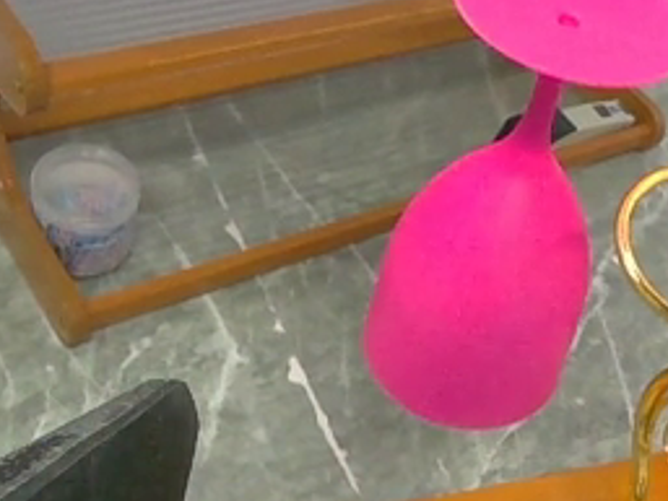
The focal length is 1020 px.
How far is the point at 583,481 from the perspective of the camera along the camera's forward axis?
56.3cm

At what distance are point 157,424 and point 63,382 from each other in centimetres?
47.1

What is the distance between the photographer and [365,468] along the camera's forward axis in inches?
22.66

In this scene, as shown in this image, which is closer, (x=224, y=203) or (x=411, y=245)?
(x=411, y=245)

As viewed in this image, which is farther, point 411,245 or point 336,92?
point 336,92

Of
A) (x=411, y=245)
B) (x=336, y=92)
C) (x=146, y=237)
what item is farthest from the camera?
(x=336, y=92)

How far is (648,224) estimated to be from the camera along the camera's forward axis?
761 millimetres

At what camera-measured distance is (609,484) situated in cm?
56.5

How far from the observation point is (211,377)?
60.4 centimetres

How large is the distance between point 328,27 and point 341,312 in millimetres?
178

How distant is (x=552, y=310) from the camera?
0.363 meters

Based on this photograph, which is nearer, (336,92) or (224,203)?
(224,203)

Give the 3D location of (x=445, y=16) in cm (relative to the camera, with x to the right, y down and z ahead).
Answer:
(7.0, -14.4, 62.9)

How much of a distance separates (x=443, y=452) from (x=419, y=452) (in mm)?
14

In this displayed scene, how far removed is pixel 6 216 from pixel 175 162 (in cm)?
13.3

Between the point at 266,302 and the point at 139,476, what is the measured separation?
1.707 ft

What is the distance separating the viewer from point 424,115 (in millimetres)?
807

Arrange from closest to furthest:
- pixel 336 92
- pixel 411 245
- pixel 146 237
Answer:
pixel 411 245 < pixel 146 237 < pixel 336 92

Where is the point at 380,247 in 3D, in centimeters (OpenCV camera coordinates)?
(3.3, -0.2, 69.8)

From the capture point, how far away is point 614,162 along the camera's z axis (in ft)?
2.640

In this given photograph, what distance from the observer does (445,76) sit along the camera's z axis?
848 mm

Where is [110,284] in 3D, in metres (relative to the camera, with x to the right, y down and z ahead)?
(-0.132, 0.021, 0.641)

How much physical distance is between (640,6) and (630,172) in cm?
51.5
